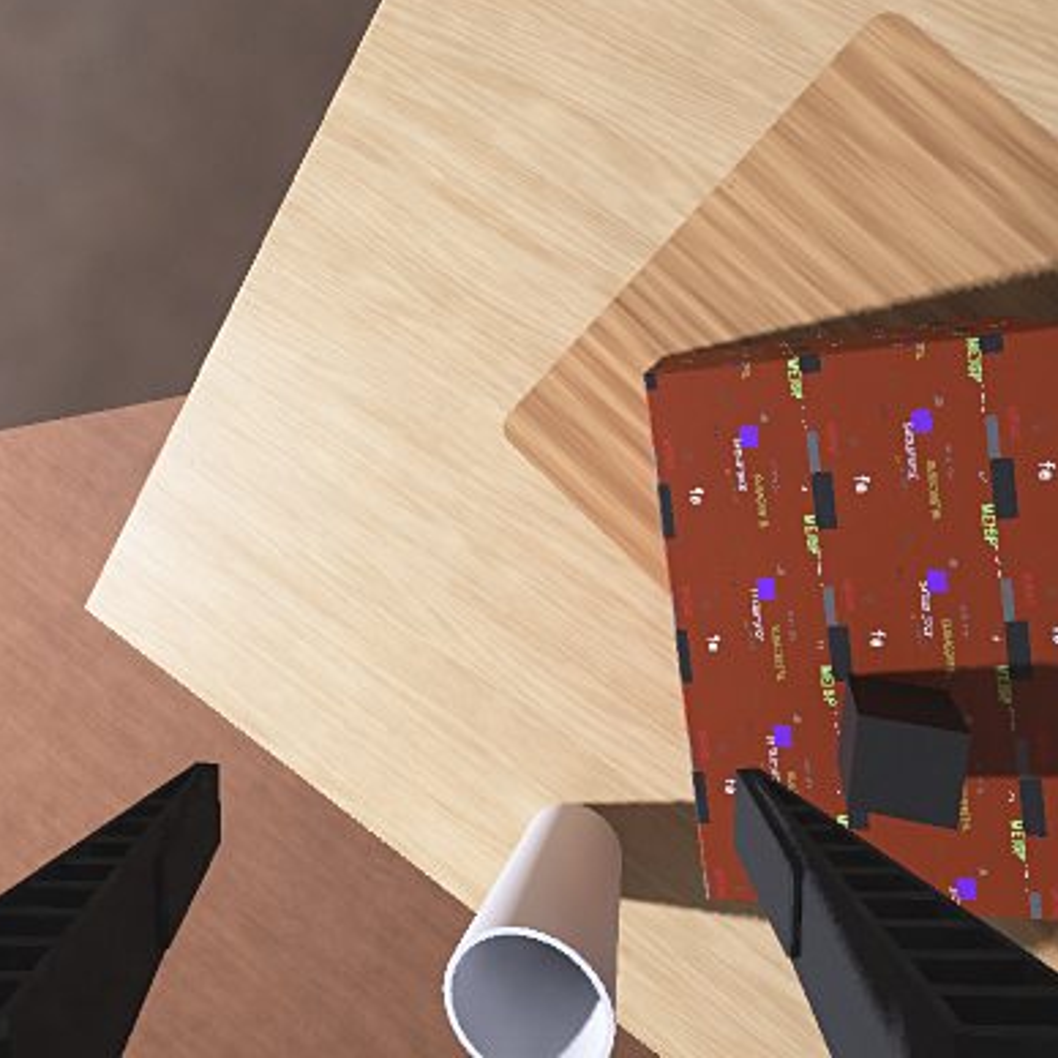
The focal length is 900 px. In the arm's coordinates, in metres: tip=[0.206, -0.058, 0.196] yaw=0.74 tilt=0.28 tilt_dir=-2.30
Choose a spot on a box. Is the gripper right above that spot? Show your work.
Box: pixel (903, 579)
Where the gripper would land: (636, 488)
Error right in the picture ≈ 0.101 m
Error up in the picture ≈ -0.005 m
Picture right, in the arm's axes = (cos(yaw), sin(yaw)) = (cos(0.74), sin(0.74)) = (0.738, 0.674)
Picture up, in the arm's axes = (-sin(yaw), cos(yaw)) = (-0.674, 0.738)
Move = error right × picture right + error up × picture up = 0.101 × (0.738, 0.674) + (-0.005) × (-0.674, 0.738) = (0.078, 0.064) m
Target = tip + move = (0.206, -0.058) + (0.078, 0.064) = (0.284, 0.006) m
Distance to move = √(0.078² + 0.064²) = 0.101 m
Lined up (within 0.02 m)? 0.101 ≥ 0.02, so no
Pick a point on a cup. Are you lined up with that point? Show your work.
Cup: pixel (527, 974)
Where the gripper would land: (636, 488)
Error right in the picture ≈ -0.038 m
Error up in the picture ≈ -0.217 m
Picture right, in the arm's axes = (cos(yaw), sin(yaw)) = (cos(0.74), sin(0.74)) = (0.738, 0.674)
Picture up, in the arm's axes = (-sin(yaw), cos(yaw)) = (-0.674, 0.738)
Move = error right × picture right + error up × picture up = -0.038 × (0.738, 0.674) + (-0.217) × (-0.674, 0.738) = (0.118, -0.186) m
Target = tip + move = (0.206, -0.058) + (0.118, -0.186) = (0.324, -0.244) m
Distance to move = √(0.118² + (-0.186)²) = 0.220 m
Lined up (within 0.02 m)? 0.220 ≥ 0.02, so no
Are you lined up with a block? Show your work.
Block: pixel (903, 751)
Where the gripper would land: (636, 488)
Error right in the picture ≈ 0.099 m
Error up in the picture ≈ -0.051 m
Picture right, in the arm's axes = (cos(yaw), sin(yaw)) = (cos(0.74), sin(0.74)) = (0.738, 0.674)
Picture up, in the arm's axes = (-sin(yaw), cos(yaw)) = (-0.674, 0.738)
Move = error right × picture right + error up × picture up = 0.099 × (0.738, 0.674) + (-0.051) × (-0.674, 0.738) = (0.107, 0.029) m
Target = tip + move = (0.206, -0.058) + (0.107, 0.029) = (0.313, -0.029) m
Distance to move = √(0.107² + 0.029²) = 0.111 m
Lined up (within 0.02 m)? 0.111 ≥ 0.02, so no
